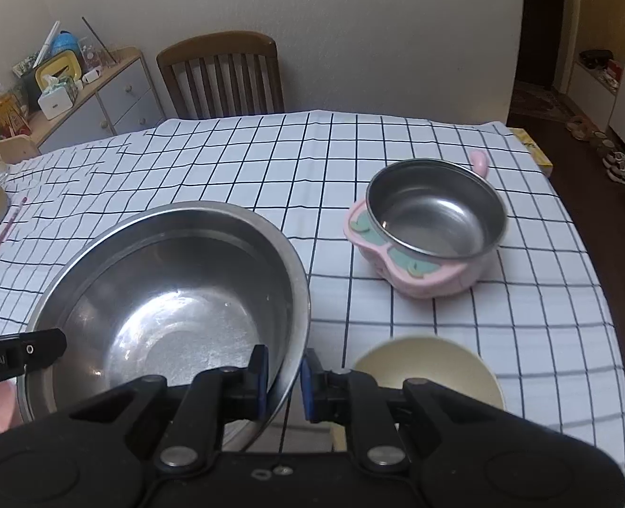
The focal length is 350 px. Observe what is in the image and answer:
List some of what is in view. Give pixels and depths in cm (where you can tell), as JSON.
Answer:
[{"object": "large steel bowl", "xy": [169, 301], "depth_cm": 20.3}, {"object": "cream bowl", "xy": [429, 372]}, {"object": "pink holder", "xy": [433, 230], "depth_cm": 31.6}]

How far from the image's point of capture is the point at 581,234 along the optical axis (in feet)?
4.06

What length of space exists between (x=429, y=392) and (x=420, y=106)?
3.930ft

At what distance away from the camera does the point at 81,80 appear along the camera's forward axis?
0.84 metres

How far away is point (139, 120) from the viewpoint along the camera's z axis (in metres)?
1.03

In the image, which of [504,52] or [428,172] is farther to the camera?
[504,52]

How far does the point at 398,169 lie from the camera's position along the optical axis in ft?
1.02

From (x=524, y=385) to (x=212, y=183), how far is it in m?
0.41

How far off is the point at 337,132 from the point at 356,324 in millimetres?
306

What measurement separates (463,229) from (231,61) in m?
0.99

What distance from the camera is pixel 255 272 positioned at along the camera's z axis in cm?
18.9

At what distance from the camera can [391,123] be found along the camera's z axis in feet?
1.61

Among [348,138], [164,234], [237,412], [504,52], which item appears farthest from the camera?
[504,52]

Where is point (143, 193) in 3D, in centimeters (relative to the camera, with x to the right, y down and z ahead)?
(-22.9, -8.5, 43.9)

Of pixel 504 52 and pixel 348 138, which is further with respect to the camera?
pixel 504 52

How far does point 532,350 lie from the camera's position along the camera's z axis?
0.829ft

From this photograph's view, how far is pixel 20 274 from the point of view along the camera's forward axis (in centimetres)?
36.9

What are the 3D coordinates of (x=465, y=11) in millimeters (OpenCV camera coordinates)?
(475, -735, 804)
